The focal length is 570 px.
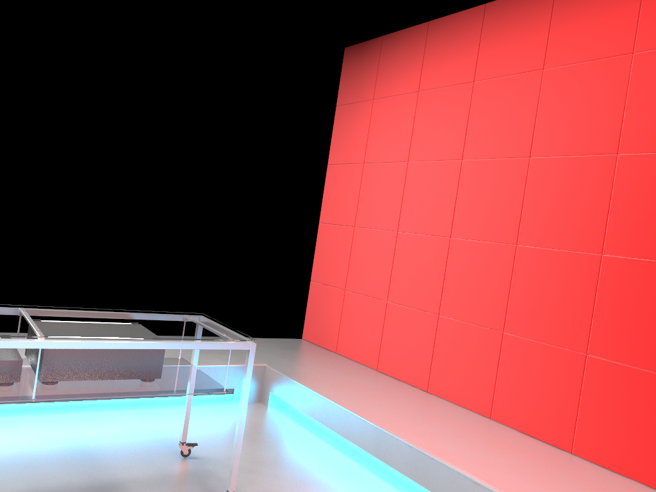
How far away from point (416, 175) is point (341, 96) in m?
1.24

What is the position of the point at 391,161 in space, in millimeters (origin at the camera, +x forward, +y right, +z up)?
(4159, 467, 617)

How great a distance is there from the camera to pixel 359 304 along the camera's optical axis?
4.28m

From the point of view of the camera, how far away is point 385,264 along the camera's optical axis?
4090mm

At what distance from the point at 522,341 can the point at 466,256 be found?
0.63 meters

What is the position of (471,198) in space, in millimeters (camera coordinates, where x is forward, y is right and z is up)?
(3513, 889, 291)

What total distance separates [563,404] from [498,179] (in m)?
1.31

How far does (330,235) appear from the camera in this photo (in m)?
4.68

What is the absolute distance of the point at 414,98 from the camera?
4040 mm

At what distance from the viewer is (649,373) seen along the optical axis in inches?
101

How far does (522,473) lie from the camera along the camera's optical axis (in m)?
2.46

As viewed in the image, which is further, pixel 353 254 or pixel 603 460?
pixel 353 254

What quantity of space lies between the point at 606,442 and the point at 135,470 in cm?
217

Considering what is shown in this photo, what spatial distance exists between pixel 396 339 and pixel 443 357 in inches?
17.2

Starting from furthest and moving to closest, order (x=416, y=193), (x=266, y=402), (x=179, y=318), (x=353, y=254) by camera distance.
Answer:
(x=353, y=254) > (x=416, y=193) > (x=266, y=402) > (x=179, y=318)

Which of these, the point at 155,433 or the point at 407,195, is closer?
the point at 155,433

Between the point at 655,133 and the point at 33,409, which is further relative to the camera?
the point at 33,409

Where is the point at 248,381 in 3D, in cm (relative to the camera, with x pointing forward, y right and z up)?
(226, -31, -54)

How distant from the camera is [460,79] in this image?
12.1 ft

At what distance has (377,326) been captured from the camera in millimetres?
4089

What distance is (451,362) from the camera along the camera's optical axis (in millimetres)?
3495

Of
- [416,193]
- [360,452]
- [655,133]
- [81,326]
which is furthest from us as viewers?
[416,193]

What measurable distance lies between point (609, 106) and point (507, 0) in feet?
3.41
